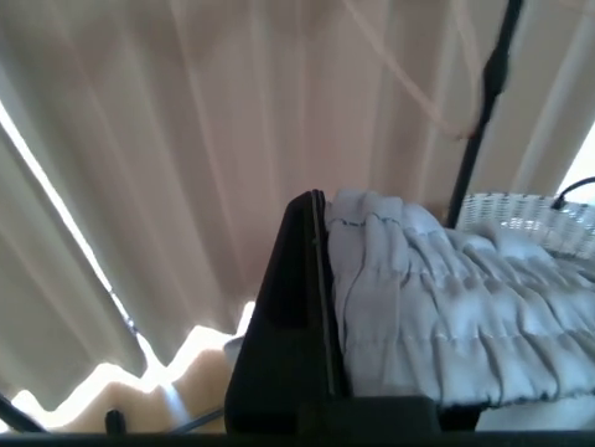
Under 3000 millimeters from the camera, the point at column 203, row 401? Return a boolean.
true
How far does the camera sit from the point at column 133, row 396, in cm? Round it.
The depth is 103 centimeters.
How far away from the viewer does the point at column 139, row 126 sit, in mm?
646 millimeters, roughly.
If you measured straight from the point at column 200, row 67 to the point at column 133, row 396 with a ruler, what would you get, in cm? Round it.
Close to 83 centimeters.
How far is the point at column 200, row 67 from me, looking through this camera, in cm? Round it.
63 centimeters, roughly.
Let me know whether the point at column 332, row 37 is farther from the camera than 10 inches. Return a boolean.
true
